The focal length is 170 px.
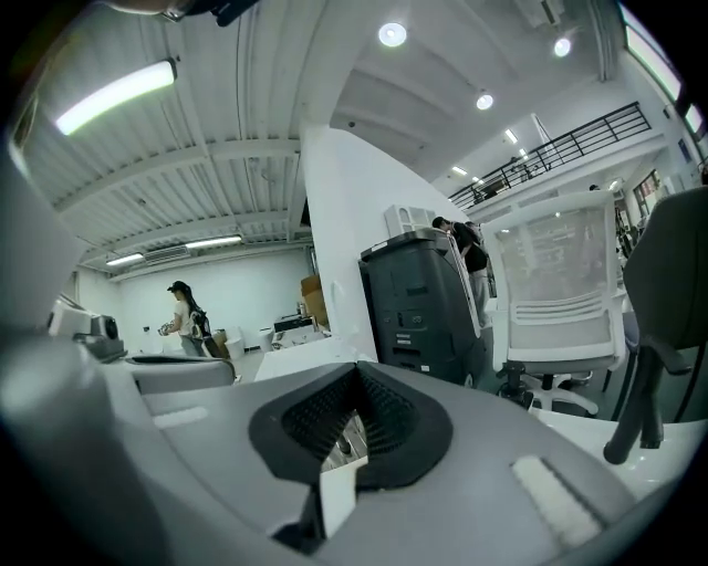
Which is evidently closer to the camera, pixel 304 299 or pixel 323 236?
pixel 323 236

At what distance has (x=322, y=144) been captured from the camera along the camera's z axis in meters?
1.22

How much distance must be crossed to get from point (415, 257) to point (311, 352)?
0.79 m

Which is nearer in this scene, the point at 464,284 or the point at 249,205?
the point at 464,284

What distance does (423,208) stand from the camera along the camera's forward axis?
102.62 inches

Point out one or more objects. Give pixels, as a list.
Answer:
- person (186, 316)

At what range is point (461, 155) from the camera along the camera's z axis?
3996 mm

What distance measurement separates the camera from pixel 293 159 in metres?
1.67

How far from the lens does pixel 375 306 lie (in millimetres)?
1156

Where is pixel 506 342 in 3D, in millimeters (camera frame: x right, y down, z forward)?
(539, 221, 464)

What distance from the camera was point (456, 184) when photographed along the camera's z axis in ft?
16.43

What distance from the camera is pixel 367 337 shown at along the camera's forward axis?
1.13 metres

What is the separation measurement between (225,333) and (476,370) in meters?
4.95

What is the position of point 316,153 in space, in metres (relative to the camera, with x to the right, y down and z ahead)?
(-0.332, -1.073, 1.184)

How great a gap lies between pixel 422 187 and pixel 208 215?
417.0cm

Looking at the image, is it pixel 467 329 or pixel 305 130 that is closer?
pixel 467 329

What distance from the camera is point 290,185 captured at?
2.26 m

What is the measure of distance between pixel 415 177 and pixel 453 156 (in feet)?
9.83
